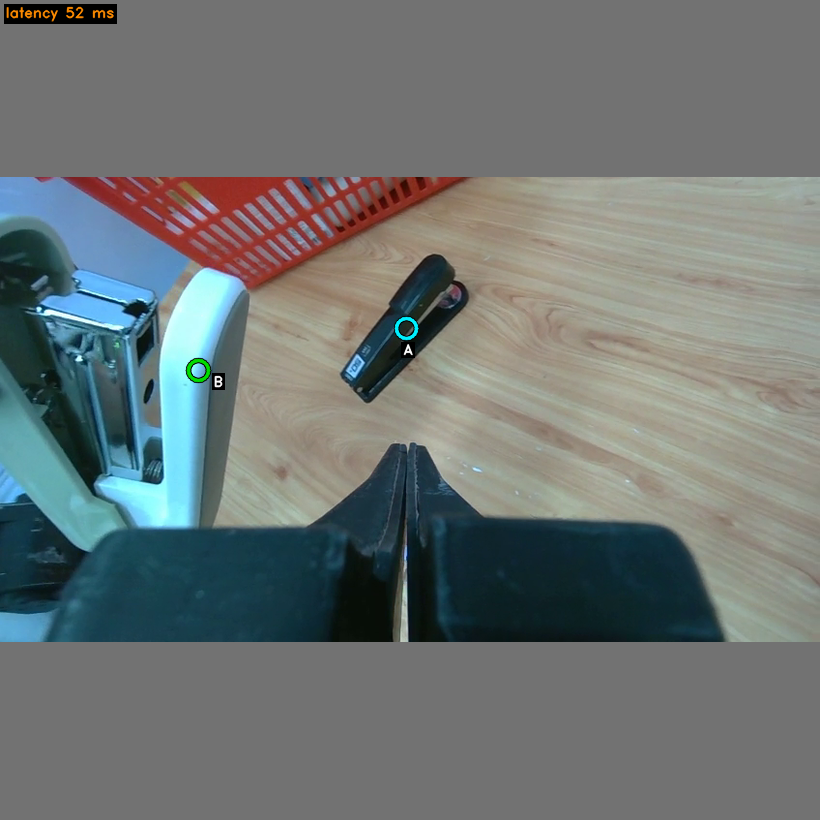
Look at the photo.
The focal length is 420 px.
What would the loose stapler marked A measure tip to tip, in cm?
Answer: 14 cm
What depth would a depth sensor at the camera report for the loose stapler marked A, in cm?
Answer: 38 cm
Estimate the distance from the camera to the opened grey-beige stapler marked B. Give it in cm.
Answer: 8 cm
